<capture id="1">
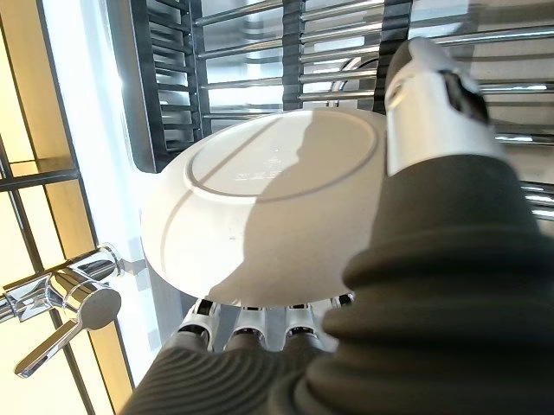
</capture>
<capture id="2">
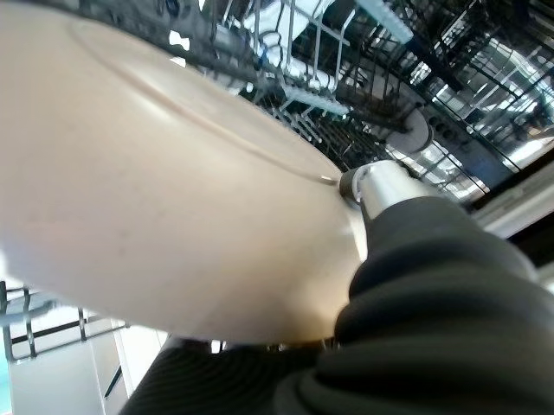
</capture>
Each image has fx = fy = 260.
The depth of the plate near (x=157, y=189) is 0.076 m.
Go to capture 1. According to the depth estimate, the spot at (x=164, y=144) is 0.272 m from the camera.
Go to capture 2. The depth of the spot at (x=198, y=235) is 0.077 m.
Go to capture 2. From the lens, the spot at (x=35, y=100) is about 0.075 m away.
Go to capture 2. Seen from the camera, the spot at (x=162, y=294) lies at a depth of 0.074 m.
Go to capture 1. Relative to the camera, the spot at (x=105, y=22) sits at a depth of 0.246 m.
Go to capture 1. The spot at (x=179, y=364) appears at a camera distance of 0.067 m.
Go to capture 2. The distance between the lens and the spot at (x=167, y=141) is 0.082 m.
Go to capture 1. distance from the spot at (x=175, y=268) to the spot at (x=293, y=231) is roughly 0.050 m
